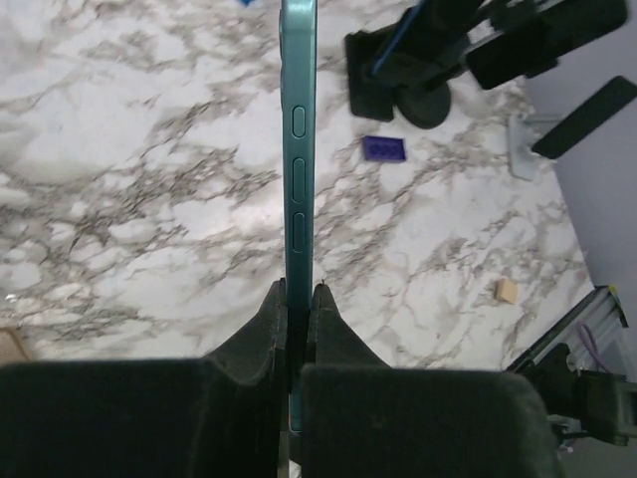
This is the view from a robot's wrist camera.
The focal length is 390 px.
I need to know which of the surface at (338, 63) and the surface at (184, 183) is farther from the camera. surface at (338, 63)
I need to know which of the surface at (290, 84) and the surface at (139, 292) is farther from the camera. surface at (139, 292)
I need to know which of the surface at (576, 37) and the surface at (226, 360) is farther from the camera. surface at (576, 37)
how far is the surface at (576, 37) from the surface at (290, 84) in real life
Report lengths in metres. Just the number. 0.437
